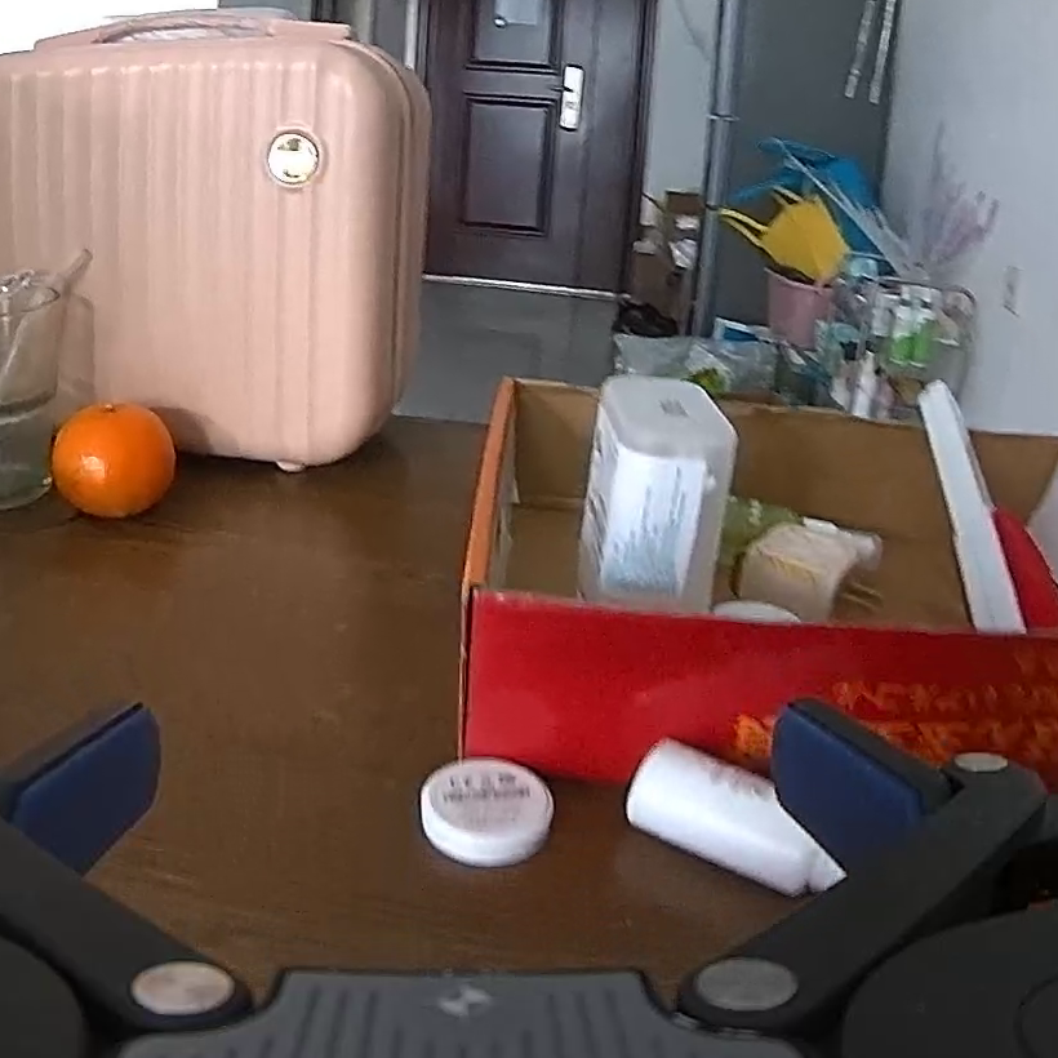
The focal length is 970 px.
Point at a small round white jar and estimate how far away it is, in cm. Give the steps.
Pixel: (488, 808)
Edge pixels: (419, 814), (554, 814)
Apparent size = 554 - 419 = 135 px
Real size ≈ 4.1 cm
Depth = focal length · real size / apparent size = 970 · 4.1 / 135 = 29.5 cm
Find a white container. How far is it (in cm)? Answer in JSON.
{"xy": [656, 489], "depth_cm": 32.2}
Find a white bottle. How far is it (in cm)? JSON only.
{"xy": [727, 818], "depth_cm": 26.5}
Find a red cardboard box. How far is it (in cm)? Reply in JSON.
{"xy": [862, 683], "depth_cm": 28.4}
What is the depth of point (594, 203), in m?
4.662
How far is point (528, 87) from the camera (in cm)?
451.0
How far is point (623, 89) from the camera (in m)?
4.432
